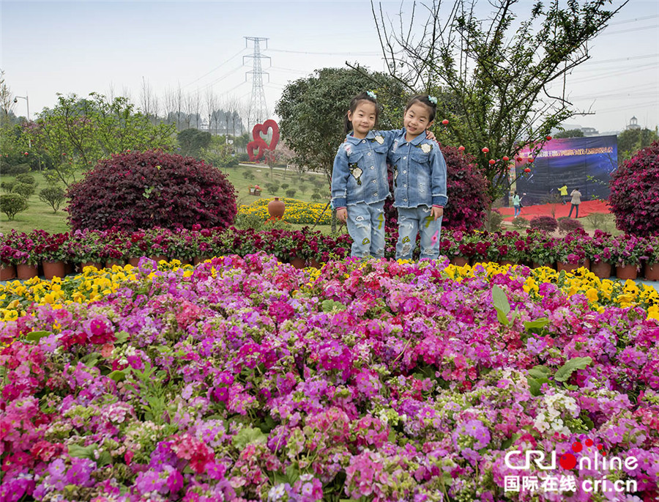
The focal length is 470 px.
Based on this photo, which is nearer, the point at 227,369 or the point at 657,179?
the point at 227,369

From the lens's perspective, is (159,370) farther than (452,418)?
Yes

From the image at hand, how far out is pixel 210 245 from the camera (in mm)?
5441

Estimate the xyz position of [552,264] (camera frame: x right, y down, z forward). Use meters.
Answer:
(2.60, 0.16, 5.46)

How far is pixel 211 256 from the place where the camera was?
557 cm

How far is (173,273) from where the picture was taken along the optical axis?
2.64 meters

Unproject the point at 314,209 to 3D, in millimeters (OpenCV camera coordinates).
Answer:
(-469, -1305, 14648)

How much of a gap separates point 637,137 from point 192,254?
80.4 ft

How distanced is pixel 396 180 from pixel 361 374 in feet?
9.41

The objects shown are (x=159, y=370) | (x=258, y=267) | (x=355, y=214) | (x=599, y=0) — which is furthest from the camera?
(x=599, y=0)

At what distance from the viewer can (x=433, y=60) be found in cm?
737

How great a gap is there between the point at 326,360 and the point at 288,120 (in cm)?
1405

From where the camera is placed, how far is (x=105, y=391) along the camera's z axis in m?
1.46

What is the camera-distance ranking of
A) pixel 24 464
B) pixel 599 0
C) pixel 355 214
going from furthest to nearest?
pixel 599 0 > pixel 355 214 > pixel 24 464

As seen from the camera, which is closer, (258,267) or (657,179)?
(258,267)

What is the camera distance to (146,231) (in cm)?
600

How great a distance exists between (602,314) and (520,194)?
682 inches

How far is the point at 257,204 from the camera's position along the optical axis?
15266mm

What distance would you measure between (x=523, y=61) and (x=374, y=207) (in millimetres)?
4442

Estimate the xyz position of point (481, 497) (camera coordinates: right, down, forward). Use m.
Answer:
(0.37, 0.61, 1.15)

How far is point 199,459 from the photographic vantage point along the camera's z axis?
3.67 feet

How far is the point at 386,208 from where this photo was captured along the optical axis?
21.0ft

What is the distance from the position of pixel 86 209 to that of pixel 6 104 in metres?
11.7
